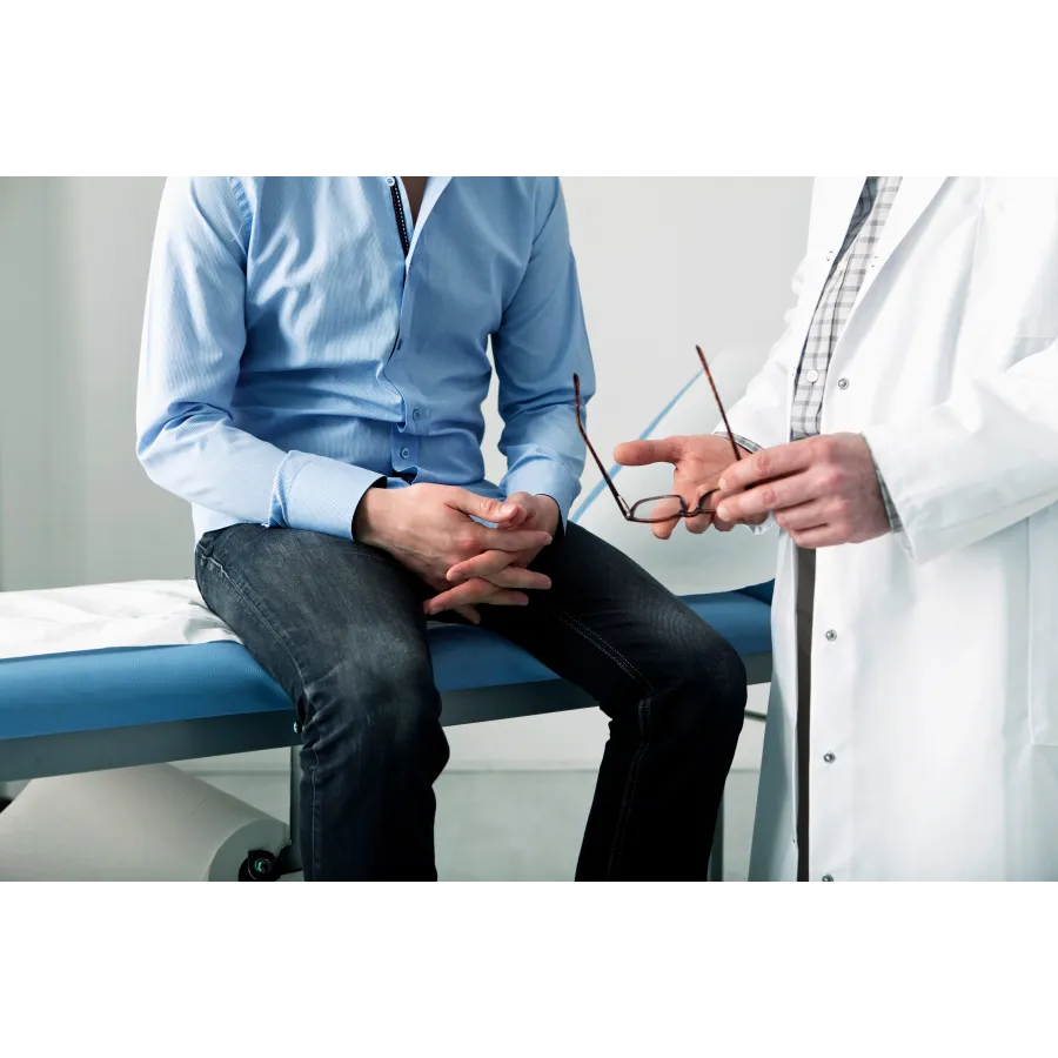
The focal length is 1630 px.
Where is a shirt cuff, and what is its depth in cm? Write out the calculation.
Location: (320, 494)
Endpoints: (273, 499), (384, 480)
Span in pixels = √((384 − 273)² + (499 − 480)²) = 113 px
Physical span ≈ 12.7 cm
Depth = focal length × physical span ÷ span in pixels = 1630 × 12.7 ÷ 113 = 183.2 cm
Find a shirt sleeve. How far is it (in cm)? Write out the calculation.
Location: (211, 377)
Endpoints: (168, 180), (263, 522)
Span in pixels = √((263 − 168)² + (522 − 180)²) = 355 px
Physical span ≈ 40.5 cm
Depth = focal length × physical span ÷ span in pixels = 1630 × 40.5 ÷ 355 = 186.0 cm
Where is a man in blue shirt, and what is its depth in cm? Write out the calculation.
Location: (408, 506)
Endpoints: (226, 176), (614, 876)
Span in pixels = √((614 − 226)² + (876 − 176)²) = 800 px
Physical span ≈ 92.1 cm
Depth = focal length × physical span ÷ span in pixels = 1630 × 92.1 ÷ 800 = 187.7 cm
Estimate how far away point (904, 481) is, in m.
1.69
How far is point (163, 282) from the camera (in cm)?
186.7
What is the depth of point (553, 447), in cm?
211.0
